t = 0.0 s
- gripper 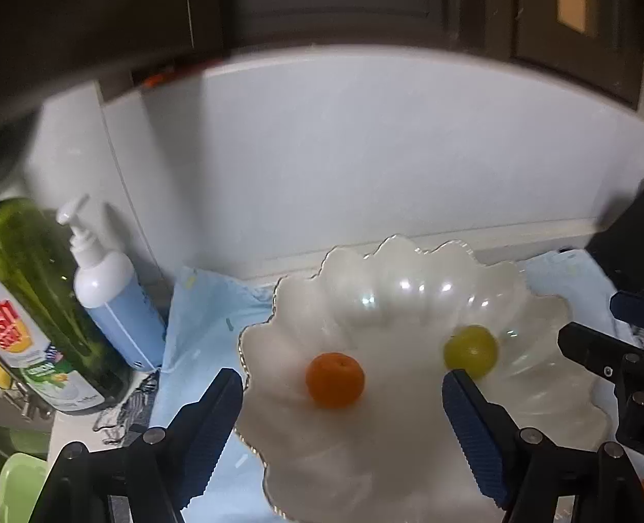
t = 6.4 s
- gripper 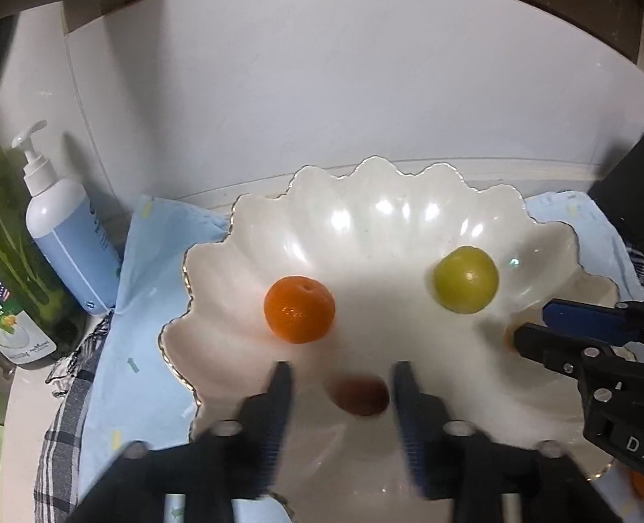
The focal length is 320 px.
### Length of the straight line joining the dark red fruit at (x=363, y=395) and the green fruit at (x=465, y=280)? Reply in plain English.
I get 9.9 cm.

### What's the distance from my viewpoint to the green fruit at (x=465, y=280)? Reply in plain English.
19.1 cm, roughly.

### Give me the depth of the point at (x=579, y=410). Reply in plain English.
I'd say 11.5 cm.

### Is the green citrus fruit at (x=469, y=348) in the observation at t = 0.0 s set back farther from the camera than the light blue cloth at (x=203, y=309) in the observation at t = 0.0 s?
nope

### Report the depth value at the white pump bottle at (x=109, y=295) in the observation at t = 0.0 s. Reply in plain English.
Estimated at 21.1 cm.

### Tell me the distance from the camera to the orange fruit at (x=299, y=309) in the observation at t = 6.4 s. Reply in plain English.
18.7 cm or so.

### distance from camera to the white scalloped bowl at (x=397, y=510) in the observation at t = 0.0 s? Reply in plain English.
I'd estimate 15.4 cm.

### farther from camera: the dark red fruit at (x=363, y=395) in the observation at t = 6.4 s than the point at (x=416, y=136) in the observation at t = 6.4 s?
nope

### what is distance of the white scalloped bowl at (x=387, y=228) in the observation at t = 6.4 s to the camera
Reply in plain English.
I'd say 26.6 cm.

